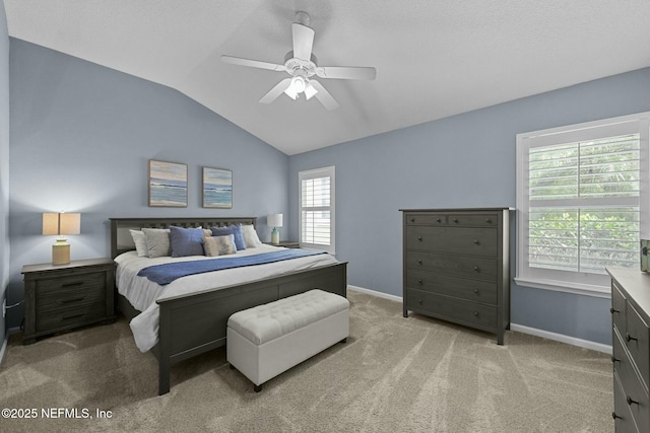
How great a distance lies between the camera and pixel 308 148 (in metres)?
5.32

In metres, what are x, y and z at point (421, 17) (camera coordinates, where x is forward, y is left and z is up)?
(2.33, -0.81, 1.67)

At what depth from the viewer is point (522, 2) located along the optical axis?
2.06 metres

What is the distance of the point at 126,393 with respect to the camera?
6.47 ft

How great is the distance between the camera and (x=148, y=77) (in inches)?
154

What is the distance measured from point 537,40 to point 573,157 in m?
1.19

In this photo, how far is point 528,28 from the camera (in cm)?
226

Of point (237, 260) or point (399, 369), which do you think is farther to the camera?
point (237, 260)

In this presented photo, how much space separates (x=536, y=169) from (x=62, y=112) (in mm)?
5421

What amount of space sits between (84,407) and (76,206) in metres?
2.56

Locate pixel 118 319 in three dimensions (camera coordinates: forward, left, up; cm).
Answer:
(335, 248, -125)

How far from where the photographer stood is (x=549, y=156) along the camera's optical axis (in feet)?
9.43

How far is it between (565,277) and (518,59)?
7.16 ft

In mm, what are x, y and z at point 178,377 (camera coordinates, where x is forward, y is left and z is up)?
(2180, 1149, -1264)

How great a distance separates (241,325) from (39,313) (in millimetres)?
2329

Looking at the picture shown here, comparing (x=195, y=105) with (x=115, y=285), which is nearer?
(x=115, y=285)

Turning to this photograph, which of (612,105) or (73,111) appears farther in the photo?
(73,111)

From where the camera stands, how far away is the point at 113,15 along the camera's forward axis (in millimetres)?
2756

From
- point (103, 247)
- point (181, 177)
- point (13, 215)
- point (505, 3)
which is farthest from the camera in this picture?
point (181, 177)

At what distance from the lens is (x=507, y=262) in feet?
10.0

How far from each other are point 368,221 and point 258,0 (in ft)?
10.3

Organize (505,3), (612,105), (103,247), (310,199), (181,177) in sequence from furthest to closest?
(310,199), (181,177), (103,247), (612,105), (505,3)

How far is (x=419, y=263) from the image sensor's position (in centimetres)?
338
